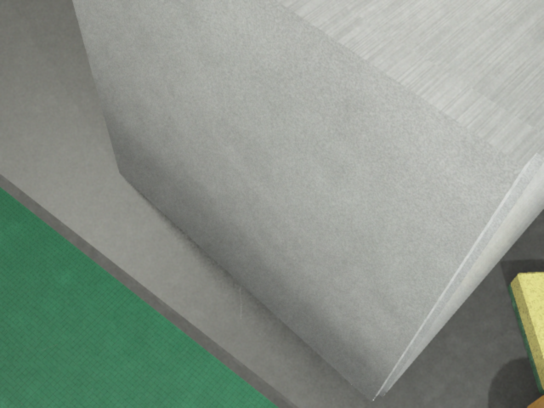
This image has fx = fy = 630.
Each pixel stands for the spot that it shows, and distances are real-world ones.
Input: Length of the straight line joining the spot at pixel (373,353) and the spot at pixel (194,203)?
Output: ~7 inches
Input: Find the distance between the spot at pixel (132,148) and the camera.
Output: ~19 inches
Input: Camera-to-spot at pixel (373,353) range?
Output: ~15 inches
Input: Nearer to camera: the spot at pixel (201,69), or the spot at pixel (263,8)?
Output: the spot at pixel (263,8)
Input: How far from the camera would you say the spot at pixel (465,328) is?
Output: ~19 inches
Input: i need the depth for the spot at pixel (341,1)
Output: ~10 inches
